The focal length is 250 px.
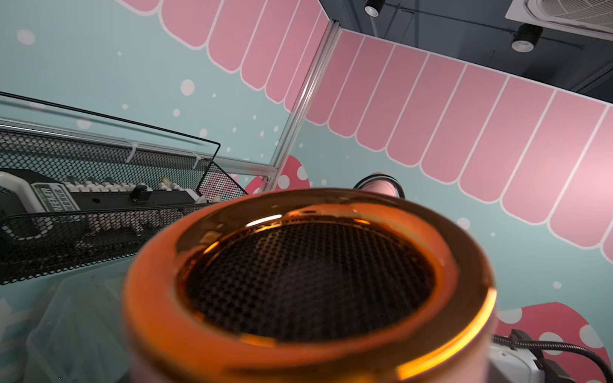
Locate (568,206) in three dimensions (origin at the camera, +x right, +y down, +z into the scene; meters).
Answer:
(0.615, 0.031, 0.586)

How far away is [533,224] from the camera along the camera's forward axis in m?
0.61

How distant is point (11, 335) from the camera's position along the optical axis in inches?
17.77

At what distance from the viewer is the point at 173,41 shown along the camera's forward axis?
17.79 inches

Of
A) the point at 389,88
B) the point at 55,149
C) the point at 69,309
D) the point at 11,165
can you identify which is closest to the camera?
the point at 11,165

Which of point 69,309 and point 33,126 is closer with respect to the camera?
point 33,126

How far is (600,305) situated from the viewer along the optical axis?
22.41 inches

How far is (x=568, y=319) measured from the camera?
59.1 centimetres

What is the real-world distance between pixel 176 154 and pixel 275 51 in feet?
1.24

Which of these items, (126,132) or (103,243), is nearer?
(103,243)

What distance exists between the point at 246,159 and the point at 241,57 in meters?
0.28

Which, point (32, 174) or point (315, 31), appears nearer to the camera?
point (32, 174)

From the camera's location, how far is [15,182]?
0.988ft

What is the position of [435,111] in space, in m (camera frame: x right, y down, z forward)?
(0.366, -0.214, 0.699)

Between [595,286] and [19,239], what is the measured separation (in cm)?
98.9

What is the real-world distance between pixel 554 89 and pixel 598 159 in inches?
7.01

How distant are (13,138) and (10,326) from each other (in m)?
0.32

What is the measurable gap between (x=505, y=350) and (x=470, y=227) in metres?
0.37

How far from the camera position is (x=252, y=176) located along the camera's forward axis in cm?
82.4

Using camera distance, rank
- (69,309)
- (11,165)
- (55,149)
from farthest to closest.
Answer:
(69,309) > (55,149) > (11,165)

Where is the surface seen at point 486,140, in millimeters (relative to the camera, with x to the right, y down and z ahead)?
(474, -127, 649)

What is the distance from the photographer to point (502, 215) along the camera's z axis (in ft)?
2.09

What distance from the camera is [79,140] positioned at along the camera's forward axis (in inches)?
14.37
